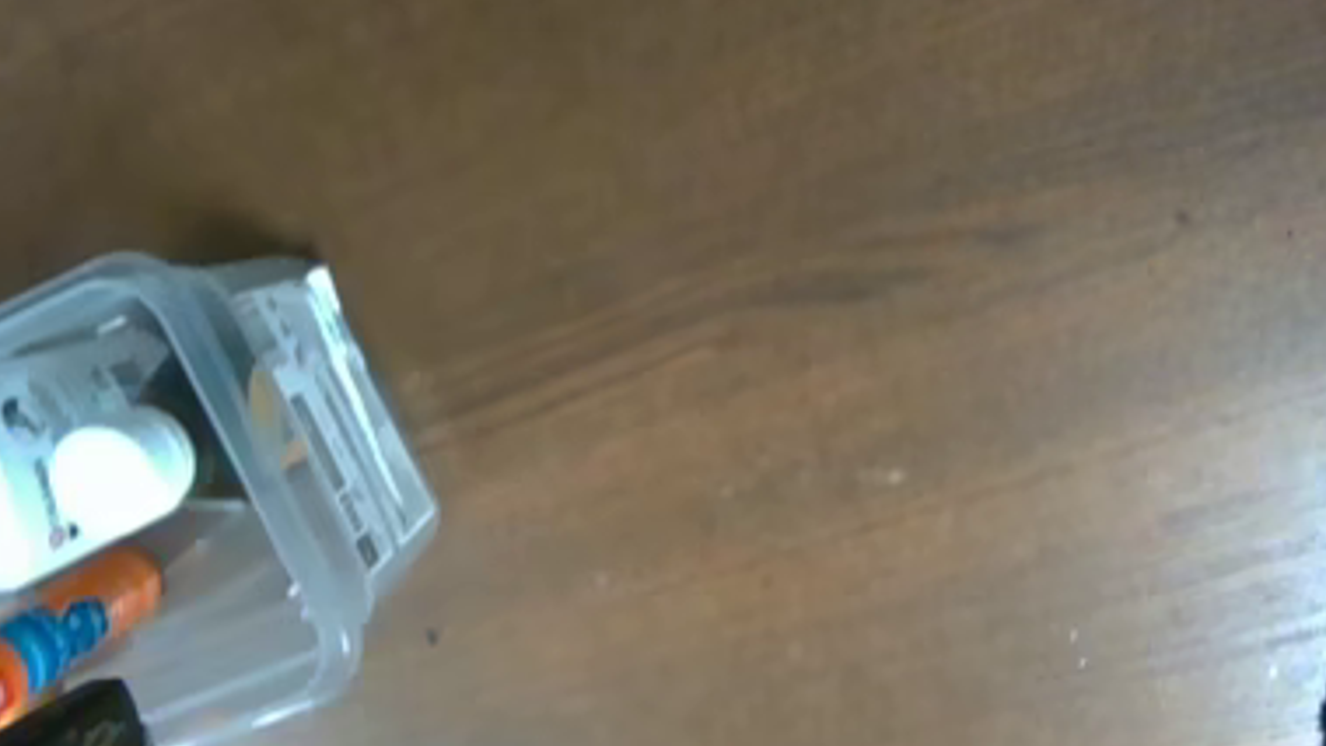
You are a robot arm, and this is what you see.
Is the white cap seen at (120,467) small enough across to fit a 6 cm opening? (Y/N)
Y
